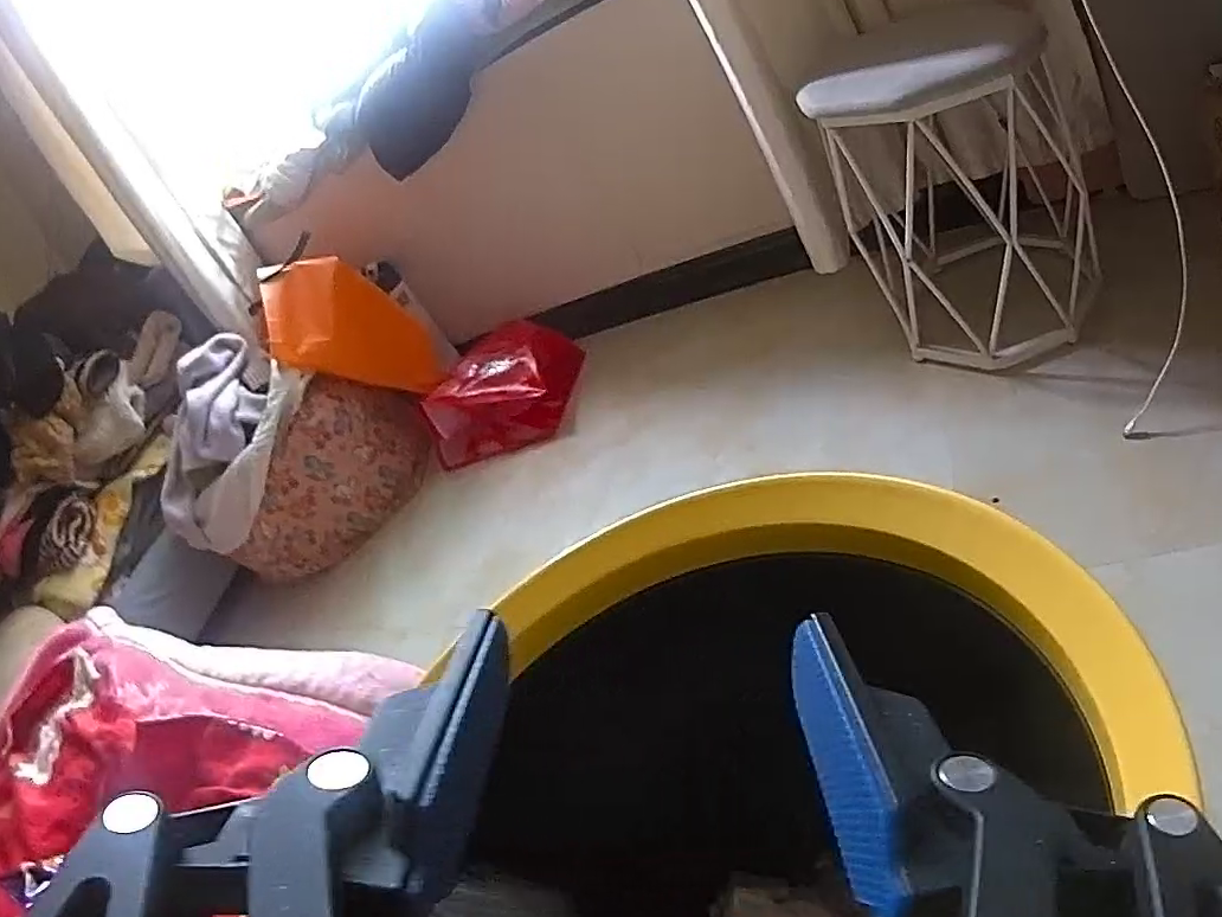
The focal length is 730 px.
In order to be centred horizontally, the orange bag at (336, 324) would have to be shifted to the right.
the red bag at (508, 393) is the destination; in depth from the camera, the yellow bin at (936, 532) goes farther
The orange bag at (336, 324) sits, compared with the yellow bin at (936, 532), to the left in the photo.
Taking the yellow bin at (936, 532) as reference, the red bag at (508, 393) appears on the left side in the photo.
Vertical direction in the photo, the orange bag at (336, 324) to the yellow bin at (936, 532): down.
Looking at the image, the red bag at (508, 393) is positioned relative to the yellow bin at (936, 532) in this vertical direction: up.
